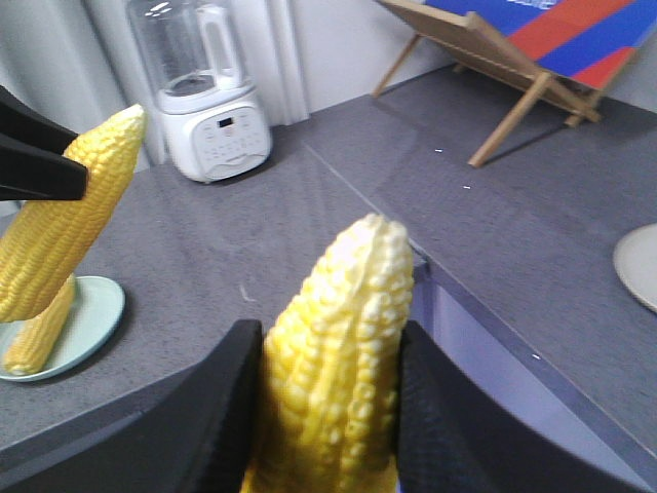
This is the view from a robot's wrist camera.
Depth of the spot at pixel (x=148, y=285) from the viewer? Roughly 77 centimetres.
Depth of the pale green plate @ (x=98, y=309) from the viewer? Roughly 71 centimetres.
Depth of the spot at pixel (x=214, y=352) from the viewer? Roughly 10 centimetres.
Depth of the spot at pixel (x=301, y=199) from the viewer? Roughly 91 centimetres.
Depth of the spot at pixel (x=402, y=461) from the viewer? Roughly 11 centimetres.
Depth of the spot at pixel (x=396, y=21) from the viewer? Roughly 121 centimetres.
